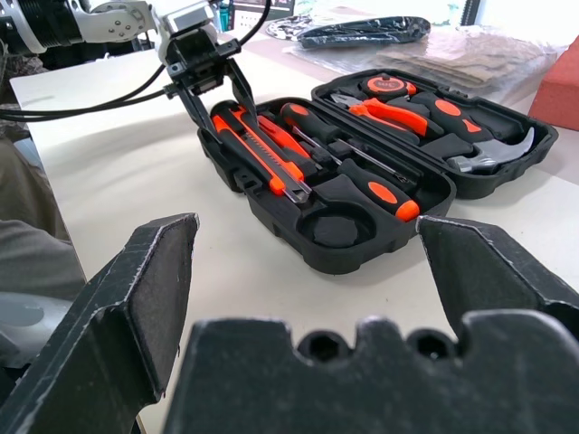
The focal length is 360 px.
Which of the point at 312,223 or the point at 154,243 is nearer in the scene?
the point at 154,243

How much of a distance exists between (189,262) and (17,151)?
0.97 m

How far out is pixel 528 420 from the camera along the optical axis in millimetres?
39

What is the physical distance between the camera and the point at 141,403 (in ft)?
0.22

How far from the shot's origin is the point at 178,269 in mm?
82

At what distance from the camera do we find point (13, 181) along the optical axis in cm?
83.0

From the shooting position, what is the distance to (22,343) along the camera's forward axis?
33.2 cm

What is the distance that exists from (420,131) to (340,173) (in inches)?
4.34

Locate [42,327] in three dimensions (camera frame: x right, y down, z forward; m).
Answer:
(-0.250, 0.116, 0.361)

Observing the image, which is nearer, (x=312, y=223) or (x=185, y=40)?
(x=312, y=223)

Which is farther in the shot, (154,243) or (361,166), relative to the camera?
(361,166)

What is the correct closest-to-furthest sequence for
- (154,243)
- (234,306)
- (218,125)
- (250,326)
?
(250,326), (154,243), (234,306), (218,125)

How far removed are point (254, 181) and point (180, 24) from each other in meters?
0.16

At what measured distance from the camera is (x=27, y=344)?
1.097 feet

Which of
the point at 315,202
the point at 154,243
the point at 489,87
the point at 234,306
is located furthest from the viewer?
the point at 489,87

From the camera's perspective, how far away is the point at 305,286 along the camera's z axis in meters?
0.25

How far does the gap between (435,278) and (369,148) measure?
0.864 feet

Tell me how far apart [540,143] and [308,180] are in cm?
20.9

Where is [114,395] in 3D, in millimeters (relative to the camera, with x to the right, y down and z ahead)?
(-29, 31, 60)

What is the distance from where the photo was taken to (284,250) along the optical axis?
276mm

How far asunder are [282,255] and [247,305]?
51mm

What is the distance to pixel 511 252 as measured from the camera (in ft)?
0.22

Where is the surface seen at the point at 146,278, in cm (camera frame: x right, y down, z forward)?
(-2.5, 1.1, 6.4)
